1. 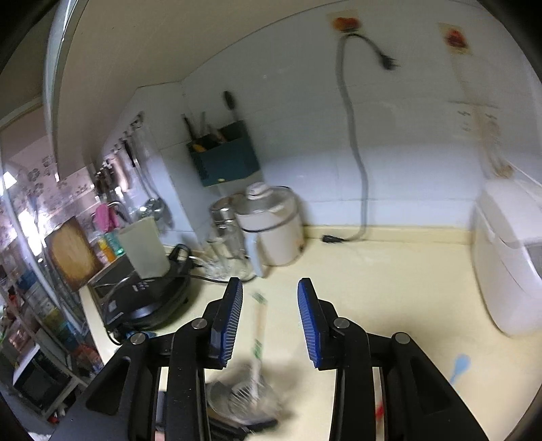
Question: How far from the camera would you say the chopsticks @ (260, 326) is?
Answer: From the lens, the chopsticks @ (260, 326) is about 16.5 inches away.

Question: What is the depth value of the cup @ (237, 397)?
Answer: The z-distance from the camera to the cup @ (237, 397) is 9.5 inches.

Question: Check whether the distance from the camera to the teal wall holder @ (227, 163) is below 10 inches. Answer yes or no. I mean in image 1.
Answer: no

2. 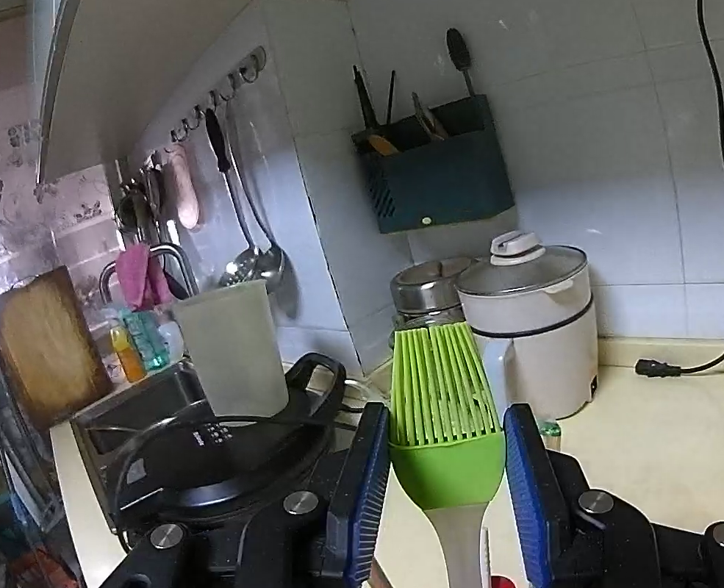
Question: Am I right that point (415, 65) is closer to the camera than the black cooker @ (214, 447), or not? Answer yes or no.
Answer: no

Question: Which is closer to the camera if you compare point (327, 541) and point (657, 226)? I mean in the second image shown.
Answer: Comparing how far point (327, 541) and point (657, 226) are from the camera, the nearer is point (327, 541).

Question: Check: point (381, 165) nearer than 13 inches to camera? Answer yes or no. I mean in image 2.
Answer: no

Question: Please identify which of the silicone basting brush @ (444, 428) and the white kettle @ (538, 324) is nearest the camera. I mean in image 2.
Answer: Weighing the silicone basting brush @ (444, 428) against the white kettle @ (538, 324) for camera distance, the nearer is the silicone basting brush.

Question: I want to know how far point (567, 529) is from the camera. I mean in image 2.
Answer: Point (567, 529) lies at roughly 2.6 inches from the camera.

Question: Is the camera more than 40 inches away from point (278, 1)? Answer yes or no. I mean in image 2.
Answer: no

